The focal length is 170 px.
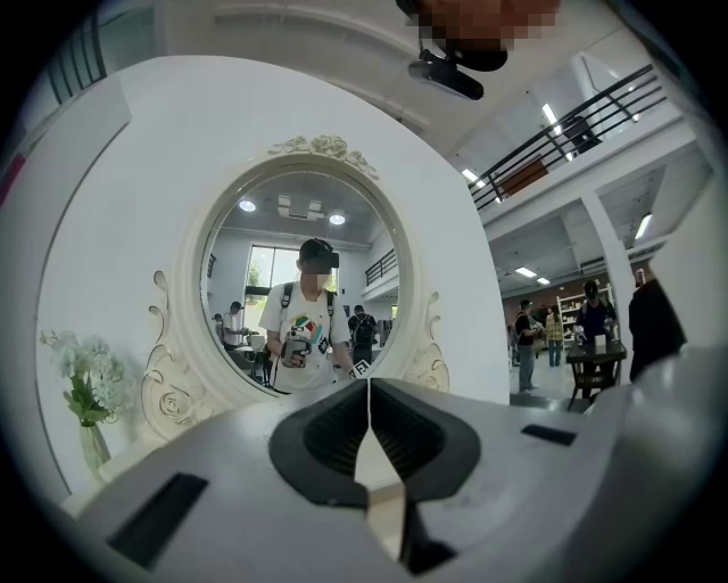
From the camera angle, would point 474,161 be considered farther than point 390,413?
Yes

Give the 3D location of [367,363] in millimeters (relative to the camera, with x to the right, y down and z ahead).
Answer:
(5, 150, 342)

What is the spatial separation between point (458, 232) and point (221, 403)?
87.5 cm

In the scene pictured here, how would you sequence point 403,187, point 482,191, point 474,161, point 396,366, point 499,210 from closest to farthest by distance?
point 396,366 → point 403,187 → point 499,210 → point 482,191 → point 474,161

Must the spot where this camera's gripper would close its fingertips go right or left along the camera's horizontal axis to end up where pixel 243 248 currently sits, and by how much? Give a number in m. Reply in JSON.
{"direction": "left", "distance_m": 0.258}

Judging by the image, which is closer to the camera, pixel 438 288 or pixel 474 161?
pixel 438 288

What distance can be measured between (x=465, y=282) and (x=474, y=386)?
0.35m

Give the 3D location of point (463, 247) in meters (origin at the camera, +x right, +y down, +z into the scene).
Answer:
(0.396, -0.181, 0.627)

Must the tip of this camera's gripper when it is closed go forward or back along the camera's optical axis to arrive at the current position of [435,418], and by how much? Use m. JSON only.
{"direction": "back", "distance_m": 0.053}

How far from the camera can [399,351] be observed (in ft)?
1.15

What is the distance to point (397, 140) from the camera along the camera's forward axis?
2.144 ft

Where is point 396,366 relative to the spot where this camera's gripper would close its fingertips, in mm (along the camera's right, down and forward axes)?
(55, 98, 222)

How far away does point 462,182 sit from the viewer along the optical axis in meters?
0.93

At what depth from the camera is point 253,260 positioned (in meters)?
0.31

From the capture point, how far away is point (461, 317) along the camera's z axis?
1.616ft

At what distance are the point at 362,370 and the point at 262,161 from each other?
52.7 cm

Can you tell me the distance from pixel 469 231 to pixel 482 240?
0.16 m

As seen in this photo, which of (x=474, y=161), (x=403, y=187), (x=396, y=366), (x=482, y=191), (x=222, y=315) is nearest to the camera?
(x=222, y=315)

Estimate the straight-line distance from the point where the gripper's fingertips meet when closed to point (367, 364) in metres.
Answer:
0.25

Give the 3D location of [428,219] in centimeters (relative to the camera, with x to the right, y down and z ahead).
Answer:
(21.3, -25.0, 53.9)

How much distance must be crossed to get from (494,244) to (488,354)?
2.67m

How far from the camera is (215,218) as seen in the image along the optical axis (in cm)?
26.5

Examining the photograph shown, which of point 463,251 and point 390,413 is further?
point 463,251

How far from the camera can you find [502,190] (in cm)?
232.6

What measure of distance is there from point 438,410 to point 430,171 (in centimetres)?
94.8

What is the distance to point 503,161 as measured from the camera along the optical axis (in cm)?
201.7

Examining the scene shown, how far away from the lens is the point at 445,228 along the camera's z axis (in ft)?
1.93
